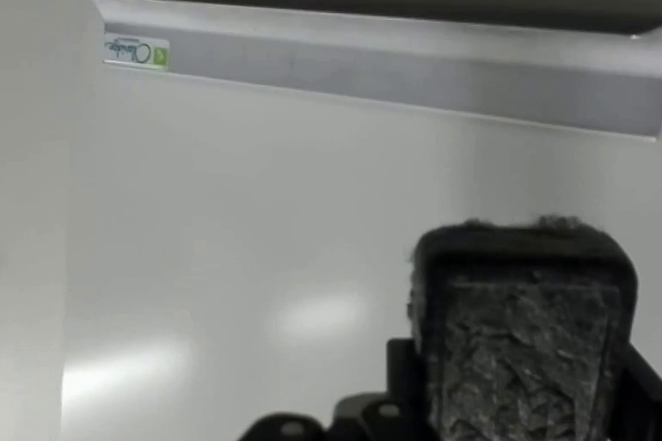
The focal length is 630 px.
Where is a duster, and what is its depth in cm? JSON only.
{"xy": [523, 339], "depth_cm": 14.0}
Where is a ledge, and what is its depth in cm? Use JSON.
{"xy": [386, 69], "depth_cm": 28.6}
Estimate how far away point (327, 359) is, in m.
0.32
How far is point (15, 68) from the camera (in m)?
0.41
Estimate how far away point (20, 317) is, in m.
0.42
